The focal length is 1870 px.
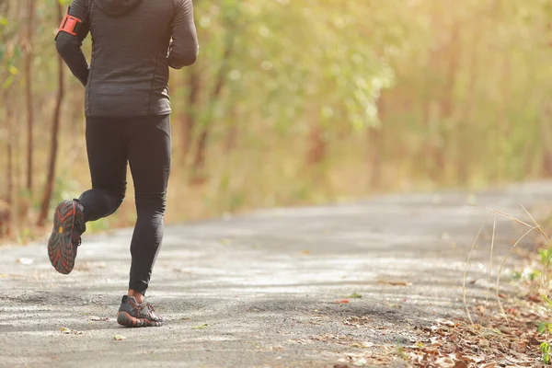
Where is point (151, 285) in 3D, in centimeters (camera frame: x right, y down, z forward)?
(-96, 78, 1443)

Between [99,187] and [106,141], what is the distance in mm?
369

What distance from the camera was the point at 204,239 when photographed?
74.7ft

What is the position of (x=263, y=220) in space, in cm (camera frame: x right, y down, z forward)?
(-20, 57, 2958)

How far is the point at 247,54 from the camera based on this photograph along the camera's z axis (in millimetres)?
35500

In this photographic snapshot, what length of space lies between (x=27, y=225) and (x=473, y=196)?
74.8ft

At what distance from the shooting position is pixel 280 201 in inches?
1665

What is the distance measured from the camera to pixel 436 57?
240ft

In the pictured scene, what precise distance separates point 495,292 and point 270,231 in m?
10.2

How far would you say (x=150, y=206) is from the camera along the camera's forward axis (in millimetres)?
10914

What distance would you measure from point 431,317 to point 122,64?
3272mm

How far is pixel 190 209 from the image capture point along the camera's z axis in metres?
32.3

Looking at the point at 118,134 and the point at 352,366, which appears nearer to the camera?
the point at 352,366

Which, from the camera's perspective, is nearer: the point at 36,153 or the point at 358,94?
the point at 36,153

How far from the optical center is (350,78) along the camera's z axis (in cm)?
3497

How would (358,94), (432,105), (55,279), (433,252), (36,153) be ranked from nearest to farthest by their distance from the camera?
(55,279)
(433,252)
(36,153)
(358,94)
(432,105)

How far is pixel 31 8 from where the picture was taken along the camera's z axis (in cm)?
2303

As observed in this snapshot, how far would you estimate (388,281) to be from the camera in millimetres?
16016

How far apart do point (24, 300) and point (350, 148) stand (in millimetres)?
51204

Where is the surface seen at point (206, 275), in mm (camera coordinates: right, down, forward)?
(-595, 784, 16062)

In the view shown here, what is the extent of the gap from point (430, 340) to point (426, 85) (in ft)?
189

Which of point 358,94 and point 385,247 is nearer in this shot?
point 385,247

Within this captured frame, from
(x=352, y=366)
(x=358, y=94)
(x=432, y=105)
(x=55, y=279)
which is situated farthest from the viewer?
(x=432, y=105)
